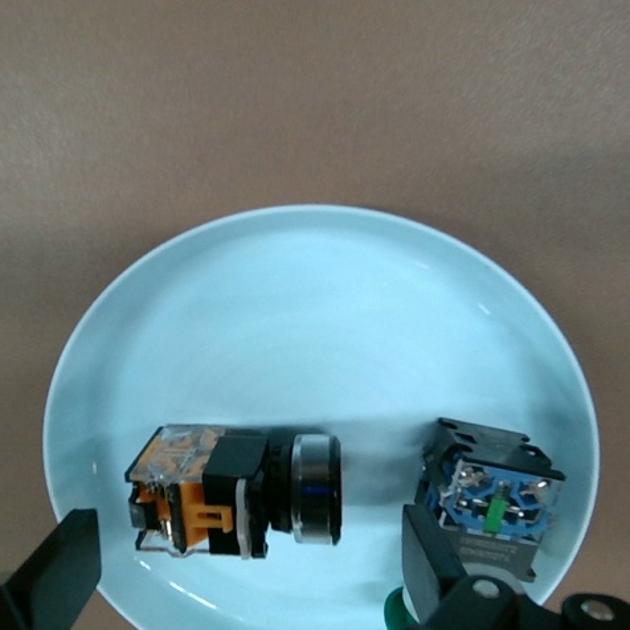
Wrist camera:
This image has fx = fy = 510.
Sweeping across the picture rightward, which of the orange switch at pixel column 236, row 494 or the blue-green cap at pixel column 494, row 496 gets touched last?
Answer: The blue-green cap.
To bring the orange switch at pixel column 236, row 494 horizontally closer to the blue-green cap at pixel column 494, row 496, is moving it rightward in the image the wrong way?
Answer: No.
